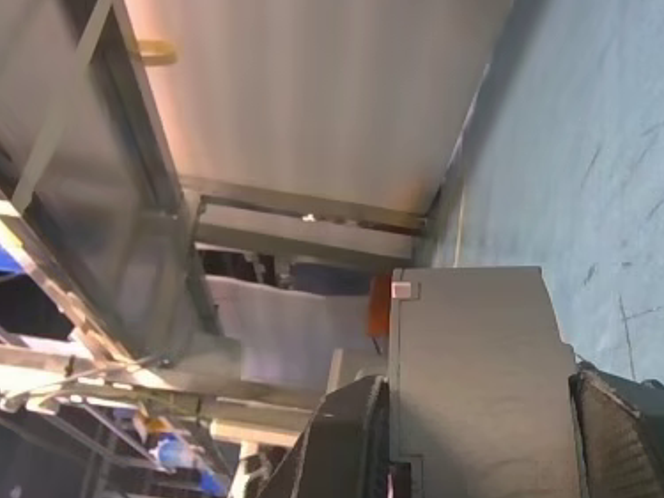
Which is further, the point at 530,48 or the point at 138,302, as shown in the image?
the point at 138,302

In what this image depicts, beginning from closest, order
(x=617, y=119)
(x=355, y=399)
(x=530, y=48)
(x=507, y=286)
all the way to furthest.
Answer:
(x=355, y=399) < (x=507, y=286) < (x=617, y=119) < (x=530, y=48)

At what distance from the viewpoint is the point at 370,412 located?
83 millimetres

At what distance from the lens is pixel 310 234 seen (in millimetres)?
1152

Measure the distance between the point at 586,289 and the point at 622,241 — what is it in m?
0.042

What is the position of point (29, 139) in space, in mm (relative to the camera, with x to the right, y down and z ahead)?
(-247, -89, 612)

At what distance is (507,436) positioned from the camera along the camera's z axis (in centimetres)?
9.0

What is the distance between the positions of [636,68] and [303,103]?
657 mm

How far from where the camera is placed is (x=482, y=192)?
28.71 inches

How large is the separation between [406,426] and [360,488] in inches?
0.96

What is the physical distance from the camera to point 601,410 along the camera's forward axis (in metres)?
0.083

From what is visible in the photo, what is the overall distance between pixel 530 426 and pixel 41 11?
621 mm

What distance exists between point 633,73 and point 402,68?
56.2cm

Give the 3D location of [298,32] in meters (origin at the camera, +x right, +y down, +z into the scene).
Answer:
(-0.037, -0.256, 0.871)

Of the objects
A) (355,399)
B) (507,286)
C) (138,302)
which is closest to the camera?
(355,399)

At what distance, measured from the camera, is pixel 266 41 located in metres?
0.891

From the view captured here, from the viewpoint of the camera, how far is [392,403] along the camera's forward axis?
0.313 feet

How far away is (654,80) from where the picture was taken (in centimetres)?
30.3

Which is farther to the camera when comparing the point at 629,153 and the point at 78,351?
the point at 78,351

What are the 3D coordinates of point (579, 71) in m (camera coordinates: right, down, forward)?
(0.152, -0.108, 0.427)

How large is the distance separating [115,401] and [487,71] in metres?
0.654

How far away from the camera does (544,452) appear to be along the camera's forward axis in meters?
0.088

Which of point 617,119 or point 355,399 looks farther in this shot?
point 617,119
